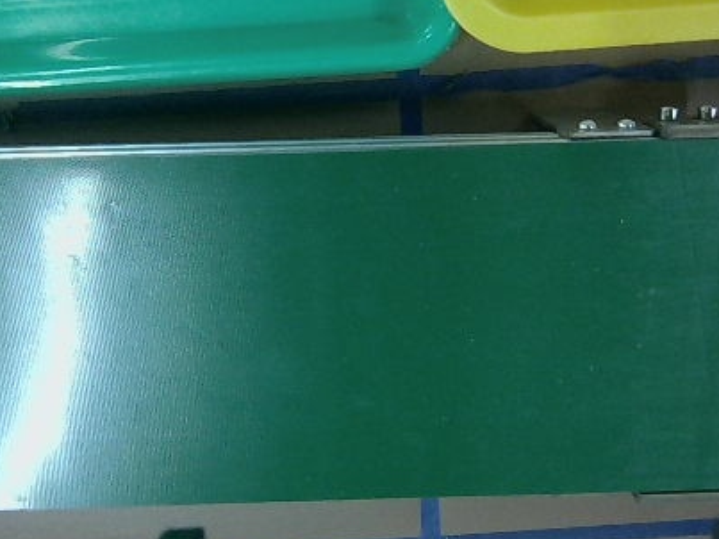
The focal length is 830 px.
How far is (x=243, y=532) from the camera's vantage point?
444 millimetres

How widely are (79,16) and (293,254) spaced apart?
14.6cm

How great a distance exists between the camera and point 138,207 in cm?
31.6

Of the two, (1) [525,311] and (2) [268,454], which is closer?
(1) [525,311]

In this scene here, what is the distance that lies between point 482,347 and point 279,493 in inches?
4.17

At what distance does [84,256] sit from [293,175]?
87mm

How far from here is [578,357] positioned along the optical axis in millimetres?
330

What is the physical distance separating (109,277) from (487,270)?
14.6cm

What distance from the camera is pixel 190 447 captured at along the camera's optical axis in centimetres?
34.8

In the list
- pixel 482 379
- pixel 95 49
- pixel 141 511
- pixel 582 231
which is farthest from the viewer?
pixel 141 511

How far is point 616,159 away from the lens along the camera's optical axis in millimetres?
304

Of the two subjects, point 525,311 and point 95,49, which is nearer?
point 525,311

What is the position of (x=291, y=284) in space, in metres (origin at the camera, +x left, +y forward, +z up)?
(0.026, 0.324, -0.006)

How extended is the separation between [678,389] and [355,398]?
13.1cm

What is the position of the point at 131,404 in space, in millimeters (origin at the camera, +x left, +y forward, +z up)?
(92, 343, -55)

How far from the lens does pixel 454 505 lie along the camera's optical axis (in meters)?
0.435

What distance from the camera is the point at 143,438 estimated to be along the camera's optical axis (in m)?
0.347

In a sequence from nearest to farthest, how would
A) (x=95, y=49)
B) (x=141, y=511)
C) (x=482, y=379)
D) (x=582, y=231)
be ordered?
1. (x=582, y=231)
2. (x=482, y=379)
3. (x=95, y=49)
4. (x=141, y=511)

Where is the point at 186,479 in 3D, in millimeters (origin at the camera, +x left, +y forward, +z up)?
(72, 351, -87)

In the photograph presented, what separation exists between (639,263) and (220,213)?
0.531 feet

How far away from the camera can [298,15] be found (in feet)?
1.172

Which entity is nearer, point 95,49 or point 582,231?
point 582,231

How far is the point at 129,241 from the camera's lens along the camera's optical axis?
0.321 m
